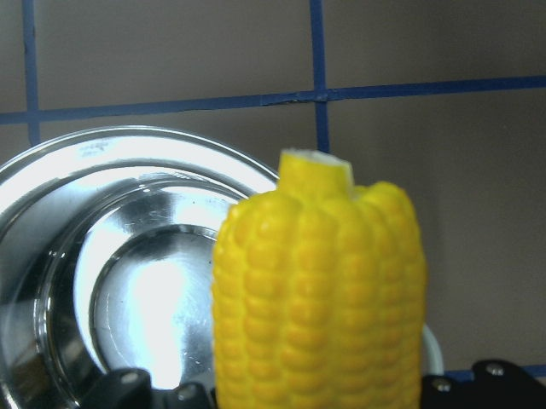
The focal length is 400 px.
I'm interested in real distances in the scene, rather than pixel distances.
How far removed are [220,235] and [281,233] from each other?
22 millimetres

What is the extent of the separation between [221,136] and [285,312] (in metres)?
0.247

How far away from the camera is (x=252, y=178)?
7.85 inches

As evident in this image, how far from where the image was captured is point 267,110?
32.8cm

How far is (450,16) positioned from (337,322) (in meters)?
0.320

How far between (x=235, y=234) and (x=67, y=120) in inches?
11.27

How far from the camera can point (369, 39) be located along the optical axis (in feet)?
1.073

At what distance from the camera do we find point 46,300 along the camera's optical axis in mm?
266

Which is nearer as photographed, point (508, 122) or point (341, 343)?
point (341, 343)

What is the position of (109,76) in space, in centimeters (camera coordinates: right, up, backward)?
(-13.8, 10.9, -33.1)

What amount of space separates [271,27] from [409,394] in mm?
298

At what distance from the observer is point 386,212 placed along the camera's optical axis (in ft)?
0.361

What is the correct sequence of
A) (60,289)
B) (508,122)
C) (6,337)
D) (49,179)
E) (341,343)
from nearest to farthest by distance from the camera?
(341,343), (49,179), (6,337), (60,289), (508,122)

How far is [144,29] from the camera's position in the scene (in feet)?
1.085

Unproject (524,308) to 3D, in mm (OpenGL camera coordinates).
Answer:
(205, -84, -323)

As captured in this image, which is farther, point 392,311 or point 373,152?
point 373,152

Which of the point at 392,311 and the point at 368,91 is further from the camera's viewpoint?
the point at 368,91

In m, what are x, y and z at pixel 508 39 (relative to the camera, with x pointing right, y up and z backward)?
(0.194, 0.137, -0.325)

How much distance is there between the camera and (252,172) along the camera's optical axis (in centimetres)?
19.9

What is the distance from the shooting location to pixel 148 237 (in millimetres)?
296

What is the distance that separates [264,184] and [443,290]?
0.678ft

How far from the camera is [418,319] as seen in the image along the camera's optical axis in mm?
115

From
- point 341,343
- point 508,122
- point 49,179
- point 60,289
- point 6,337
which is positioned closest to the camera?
point 341,343
